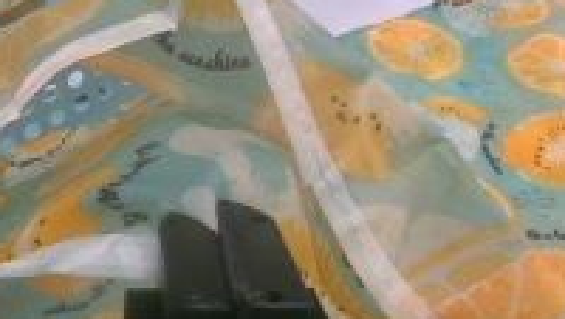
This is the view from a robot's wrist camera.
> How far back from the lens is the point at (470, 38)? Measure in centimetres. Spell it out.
Thirty-eight centimetres
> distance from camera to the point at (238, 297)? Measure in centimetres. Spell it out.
Eight centimetres
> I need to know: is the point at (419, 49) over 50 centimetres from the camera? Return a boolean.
False
